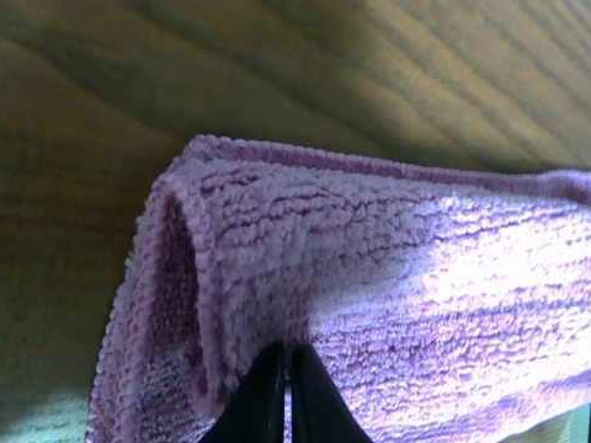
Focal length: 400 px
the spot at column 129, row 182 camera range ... 8.0 centimeters
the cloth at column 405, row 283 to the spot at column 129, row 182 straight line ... 7.9 centimeters
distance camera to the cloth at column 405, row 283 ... 11.7 centimeters
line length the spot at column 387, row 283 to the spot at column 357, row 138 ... 4.1 centimeters
